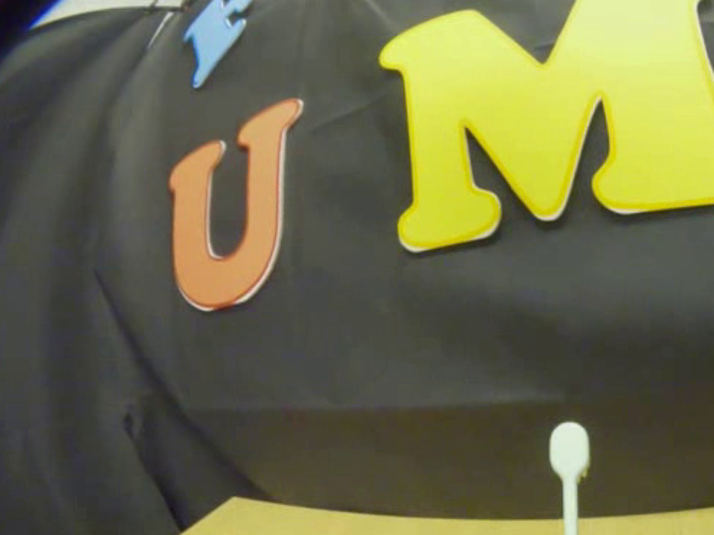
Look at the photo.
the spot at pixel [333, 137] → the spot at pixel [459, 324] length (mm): 313
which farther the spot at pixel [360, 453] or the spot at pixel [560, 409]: spot at pixel [360, 453]
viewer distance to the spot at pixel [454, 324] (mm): 448
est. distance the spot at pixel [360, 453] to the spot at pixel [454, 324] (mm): 224
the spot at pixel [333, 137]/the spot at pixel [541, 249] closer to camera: spot at pixel [541, 249]
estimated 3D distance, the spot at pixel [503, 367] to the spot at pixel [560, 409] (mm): 73
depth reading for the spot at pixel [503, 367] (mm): 414
